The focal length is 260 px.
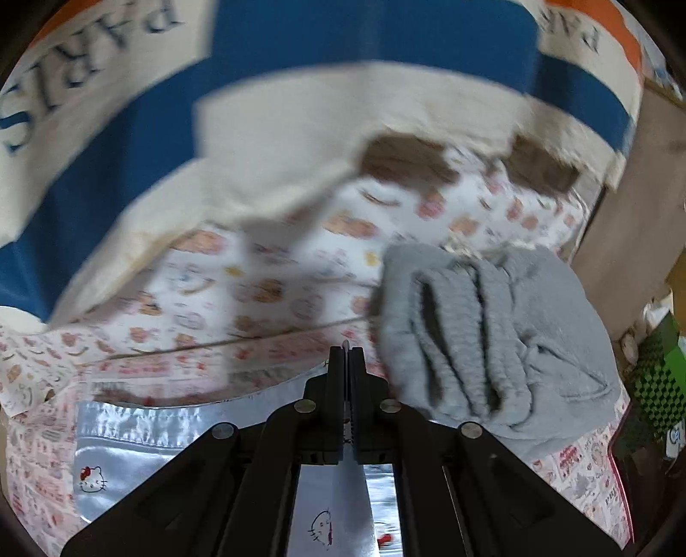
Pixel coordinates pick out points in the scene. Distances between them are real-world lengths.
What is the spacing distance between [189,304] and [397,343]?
0.658 feet

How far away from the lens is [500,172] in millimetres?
236

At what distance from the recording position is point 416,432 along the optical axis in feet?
0.205

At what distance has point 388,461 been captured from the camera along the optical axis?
0.064 metres

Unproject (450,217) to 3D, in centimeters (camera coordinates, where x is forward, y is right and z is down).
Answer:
(24.0, 10.8, -6.9)

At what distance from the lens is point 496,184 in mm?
226

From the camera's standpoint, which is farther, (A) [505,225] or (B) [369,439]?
(A) [505,225]

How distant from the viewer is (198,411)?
176 mm

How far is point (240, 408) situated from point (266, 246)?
13.3 centimetres

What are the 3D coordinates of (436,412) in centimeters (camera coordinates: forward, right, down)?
(16.8, 6.9, 9.3)

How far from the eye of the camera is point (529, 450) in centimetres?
15.3

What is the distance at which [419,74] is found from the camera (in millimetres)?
97

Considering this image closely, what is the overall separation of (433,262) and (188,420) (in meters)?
0.245

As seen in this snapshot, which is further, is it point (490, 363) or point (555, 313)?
point (555, 313)

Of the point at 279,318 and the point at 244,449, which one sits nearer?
the point at 244,449

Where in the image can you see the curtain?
(300, 142)

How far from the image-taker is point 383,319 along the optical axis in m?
0.233

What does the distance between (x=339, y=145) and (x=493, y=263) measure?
0.189 meters
